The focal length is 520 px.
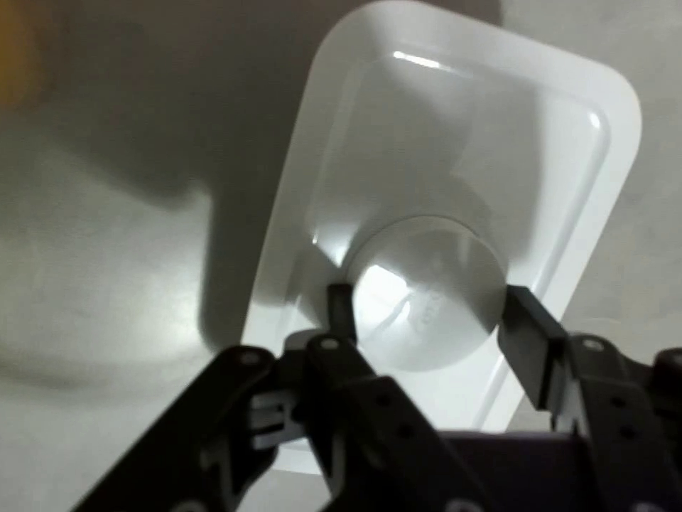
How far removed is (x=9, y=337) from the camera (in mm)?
194

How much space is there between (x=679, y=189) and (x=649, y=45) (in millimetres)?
82

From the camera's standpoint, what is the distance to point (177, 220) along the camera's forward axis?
201 mm

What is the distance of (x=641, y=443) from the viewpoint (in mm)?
85

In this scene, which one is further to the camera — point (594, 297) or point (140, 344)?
point (594, 297)

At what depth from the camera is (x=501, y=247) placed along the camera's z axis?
16.6cm

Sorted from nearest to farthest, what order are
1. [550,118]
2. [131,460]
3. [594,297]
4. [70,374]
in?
[131,460] → [550,118] → [70,374] → [594,297]

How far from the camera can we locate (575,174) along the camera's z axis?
160 mm

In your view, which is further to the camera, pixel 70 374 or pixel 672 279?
pixel 672 279

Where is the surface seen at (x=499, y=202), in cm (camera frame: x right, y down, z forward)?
(4.9, -1.7, 16.1)

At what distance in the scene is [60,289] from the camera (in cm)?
19.5

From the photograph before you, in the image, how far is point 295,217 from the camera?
6.15 inches

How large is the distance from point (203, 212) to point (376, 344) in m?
0.088

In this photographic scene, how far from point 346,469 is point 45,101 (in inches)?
6.11

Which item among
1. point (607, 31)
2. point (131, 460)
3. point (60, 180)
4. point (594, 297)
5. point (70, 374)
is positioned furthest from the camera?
point (594, 297)

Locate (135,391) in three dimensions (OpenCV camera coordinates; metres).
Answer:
(-0.086, 0.057, 0.217)

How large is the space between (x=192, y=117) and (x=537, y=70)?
118mm

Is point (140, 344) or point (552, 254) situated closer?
point (552, 254)

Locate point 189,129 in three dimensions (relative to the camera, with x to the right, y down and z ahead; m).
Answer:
(-0.056, -0.047, 0.192)

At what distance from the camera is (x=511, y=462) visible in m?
0.090

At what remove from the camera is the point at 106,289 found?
0.200 metres

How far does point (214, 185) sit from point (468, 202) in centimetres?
9.8

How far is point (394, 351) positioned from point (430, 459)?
8.6 cm
